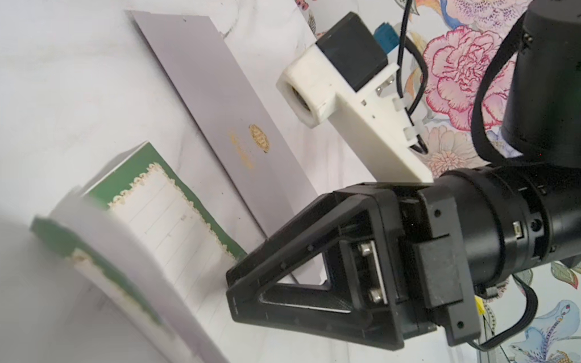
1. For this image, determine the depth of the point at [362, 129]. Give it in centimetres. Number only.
19.1
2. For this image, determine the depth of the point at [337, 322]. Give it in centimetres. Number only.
18.2
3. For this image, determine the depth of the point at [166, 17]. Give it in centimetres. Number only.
28.5
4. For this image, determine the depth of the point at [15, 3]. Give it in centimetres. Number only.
18.0
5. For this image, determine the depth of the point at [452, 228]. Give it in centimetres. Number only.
16.3
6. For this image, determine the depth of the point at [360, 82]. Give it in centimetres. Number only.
18.6
